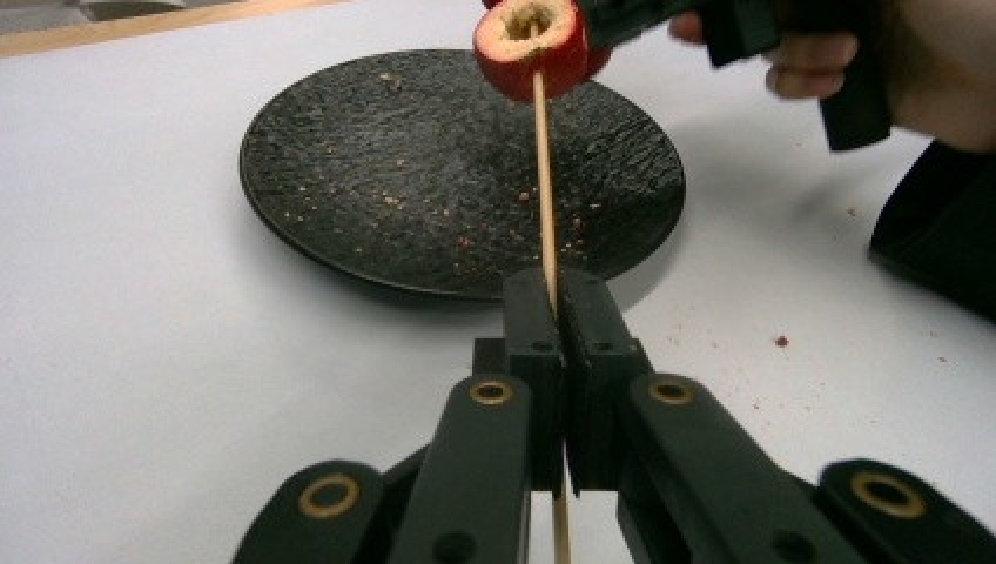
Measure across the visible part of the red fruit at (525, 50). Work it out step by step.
Actual size ≈ 3.7 cm
Opposite edges: (475, 50), (586, 50)
Size in pixels = 586 − 475 = 111 px
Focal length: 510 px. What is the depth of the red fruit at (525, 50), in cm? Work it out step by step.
Depth = focal length × actual size ÷ size in pixels = 510 × 3.7 ÷ 111 = 17.0 cm
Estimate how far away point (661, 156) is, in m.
0.258
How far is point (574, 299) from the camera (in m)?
0.093
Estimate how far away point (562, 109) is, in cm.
29.9
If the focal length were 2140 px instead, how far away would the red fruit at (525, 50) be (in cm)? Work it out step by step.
Depth = focal length × actual size ÷ size in pixels = 2140 × 3.7 ÷ 111 = 71.3 cm
